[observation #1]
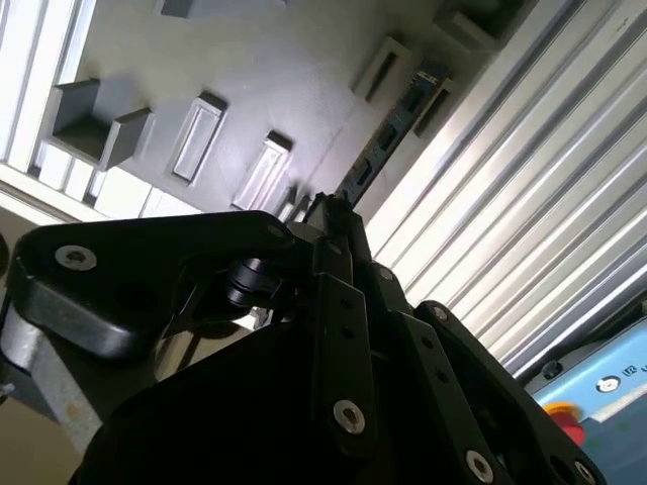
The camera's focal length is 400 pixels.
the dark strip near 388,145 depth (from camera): 15.3 cm
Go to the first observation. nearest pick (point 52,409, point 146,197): Point 52,409
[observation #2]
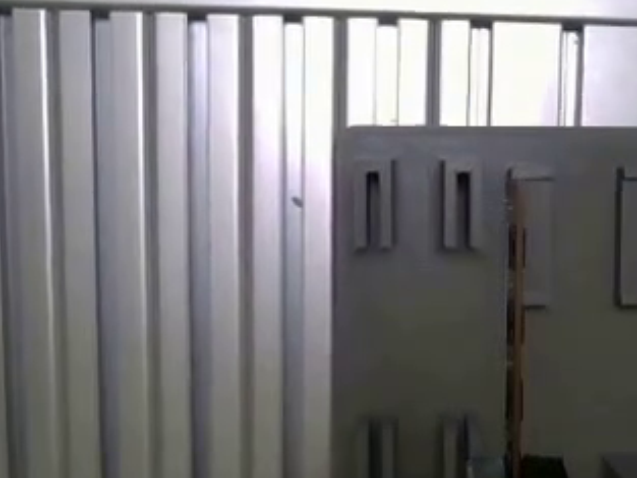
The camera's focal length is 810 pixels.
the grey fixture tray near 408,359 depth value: 34.3 cm
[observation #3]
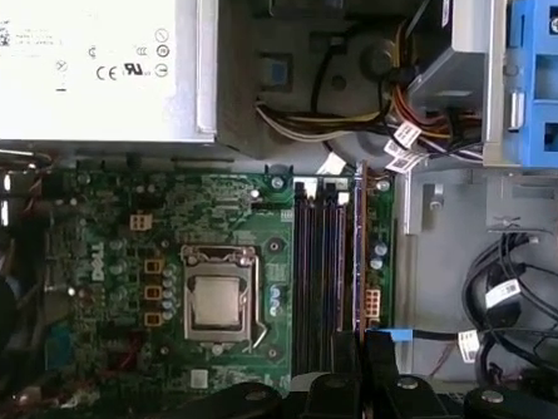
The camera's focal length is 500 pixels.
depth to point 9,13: 20.2 cm
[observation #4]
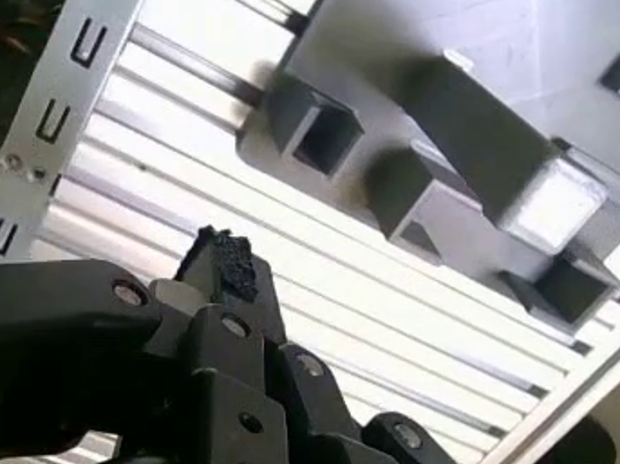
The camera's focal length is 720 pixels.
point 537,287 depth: 42.6 cm
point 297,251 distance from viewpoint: 40.4 cm
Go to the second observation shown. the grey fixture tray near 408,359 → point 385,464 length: 4.5 cm
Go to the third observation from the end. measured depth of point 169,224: 35.7 cm
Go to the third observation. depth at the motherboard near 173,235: 34.8 cm
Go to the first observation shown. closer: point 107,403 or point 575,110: Point 107,403
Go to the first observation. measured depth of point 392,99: 24.3 cm
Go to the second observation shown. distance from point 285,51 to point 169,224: 8.8 cm
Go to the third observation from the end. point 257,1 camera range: 34.6 cm
